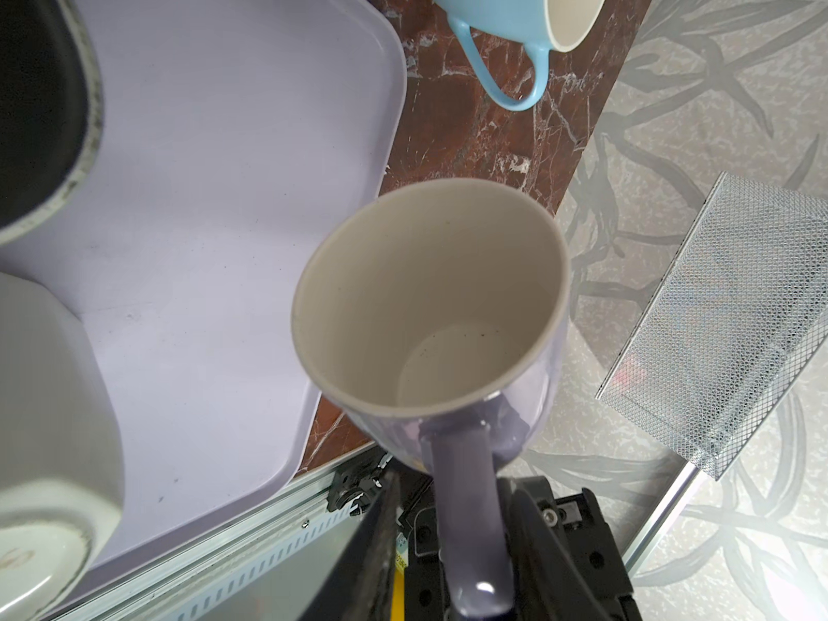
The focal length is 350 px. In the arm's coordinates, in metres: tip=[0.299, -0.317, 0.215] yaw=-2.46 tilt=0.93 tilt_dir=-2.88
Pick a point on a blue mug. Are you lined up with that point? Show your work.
Blue mug: at (545, 24)
Going straight down, the gripper lands at: (162, 230)
Gap right in the picture ≈ 0.189 m
Gap up in the picture ≈ 0.069 m
Picture right, in the arm's axes = (cos(yaw), sin(yaw)) = (cos(-2.46), sin(-2.46)) = (-0.777, -0.630)
Picture up, in the arm's axes = (-sin(yaw), cos(yaw)) = (0.630, -0.777)
Move = gap right · picture right + gap up · picture up = 0.189 · (-0.777, -0.630) + 0.069 · (0.630, -0.777) = (-0.103, -0.173) m
Goal = tip + move = (0.299, -0.317) + (-0.103, -0.173) = (0.196, -0.490) m
Distance to move = √((-0.103)² + (-0.173)²) = 0.201 m
Lined up (within 0.02 m)? 0.201 ≥ 0.02, so no
